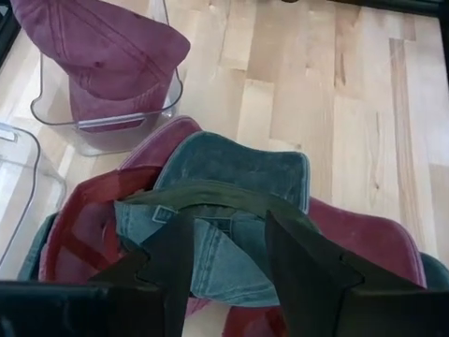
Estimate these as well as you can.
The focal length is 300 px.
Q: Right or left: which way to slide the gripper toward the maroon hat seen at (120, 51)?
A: Left.
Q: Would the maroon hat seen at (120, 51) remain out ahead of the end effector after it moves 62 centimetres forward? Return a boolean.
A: False
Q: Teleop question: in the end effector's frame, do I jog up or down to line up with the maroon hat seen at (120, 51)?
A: Up.
